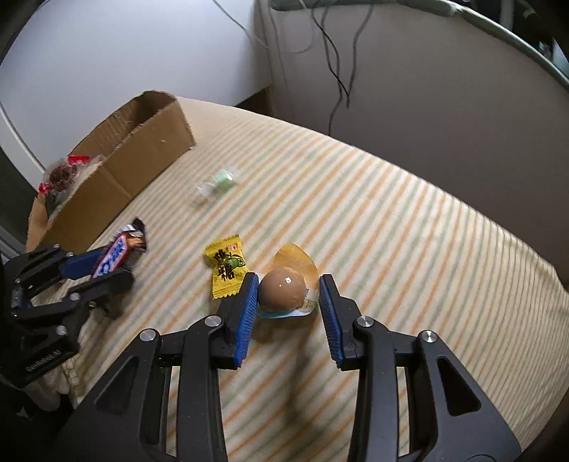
Question: The point at (x=320, y=382) is how far from the point at (x=404, y=193)? (Unit: mm)
Answer: Approx. 155 mm

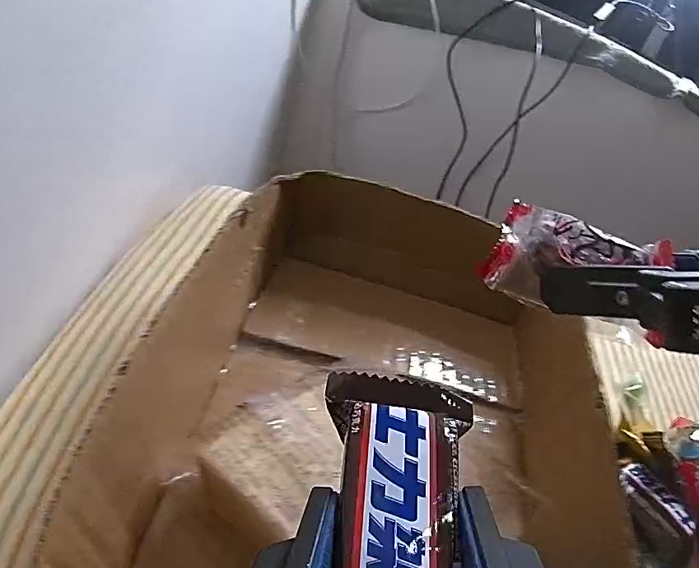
Question: The point at (x=184, y=543) is how far from the point at (x=475, y=449)? (Unit: mm)
Answer: Approx. 141 mm

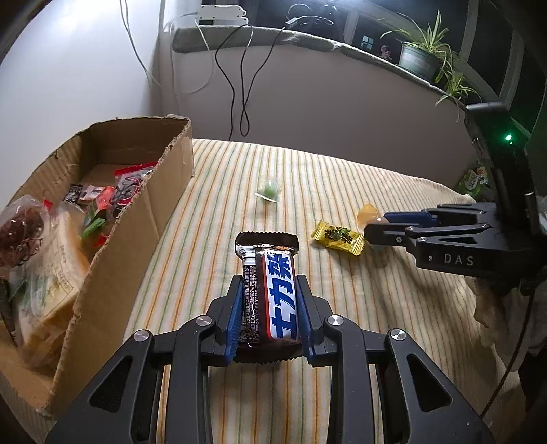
Question: The point at (x=236, y=68) is how far from the point at (x=306, y=127)? (Unit: mm)
Answer: Approx. 261 mm

